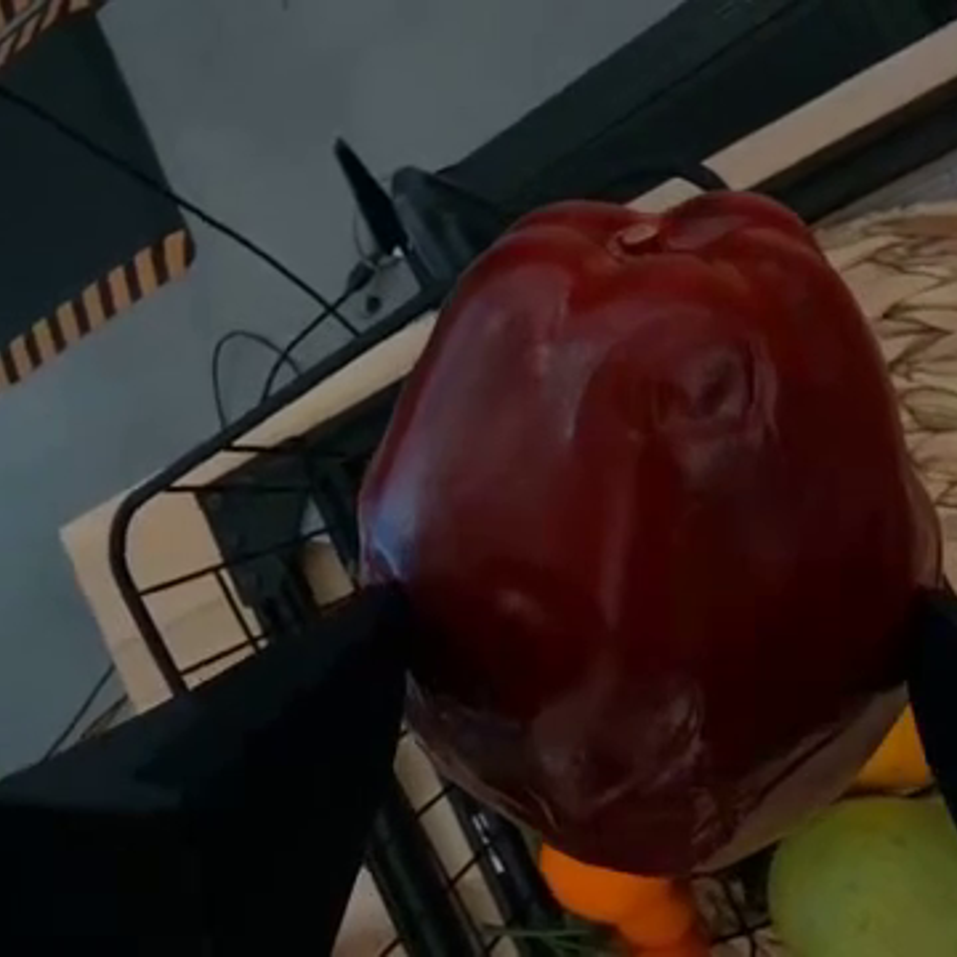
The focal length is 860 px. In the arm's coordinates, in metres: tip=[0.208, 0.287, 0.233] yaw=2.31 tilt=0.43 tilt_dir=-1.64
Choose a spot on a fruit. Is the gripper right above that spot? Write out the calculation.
Fruit: pixel (652, 535)
Where the gripper would land: (670, 635)
Gap right in the image ≈ 0.003 m
Gap up in the image ≈ 0.015 m
Image right, in the arm's axes = (cos(yaw), sin(yaw)) = (cos(2.31), sin(2.31)) = (-0.674, 0.739)
Image up, in the arm's axes = (-sin(yaw), cos(yaw)) = (-0.739, -0.674)
Move = gap right × image right + gap up × image up = 0.003 × (-0.674, 0.739) + 0.015 × (-0.739, -0.674) = (-0.013, -0.008) m
Target = tip + move = (0.208, 0.287) + (-0.013, -0.008) = (0.195, 0.279) m
Length of the move = √((-0.013)² + (-0.008)²) = 0.015 m
Lined up (within 0.02 m)? 0.015 < 0.02, so yes
